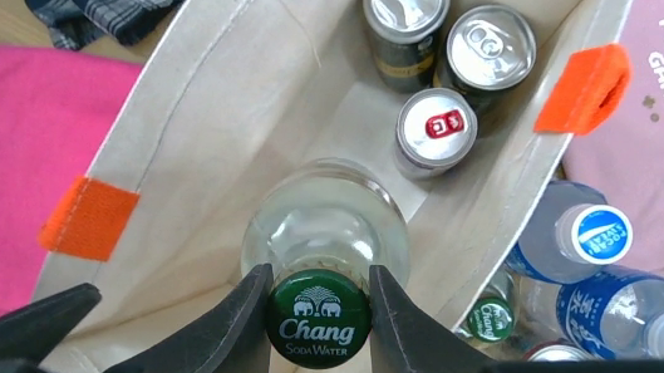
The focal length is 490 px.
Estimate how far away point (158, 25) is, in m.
0.478
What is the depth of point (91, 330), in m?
0.268
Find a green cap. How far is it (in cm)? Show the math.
Pixel: (319, 312)
Opposite edges: (266, 318), (370, 318)
Size in pixels = 370 - 266 = 104 px
True size ≈ 2.2 cm
Distance = focal length * true size / size in pixels = 490 * 2.2 / 104 = 10.4 cm
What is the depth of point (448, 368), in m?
0.074
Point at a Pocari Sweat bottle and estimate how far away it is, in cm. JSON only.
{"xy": [576, 234], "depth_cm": 24.3}
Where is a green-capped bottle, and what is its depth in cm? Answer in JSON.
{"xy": [328, 224], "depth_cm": 16.2}
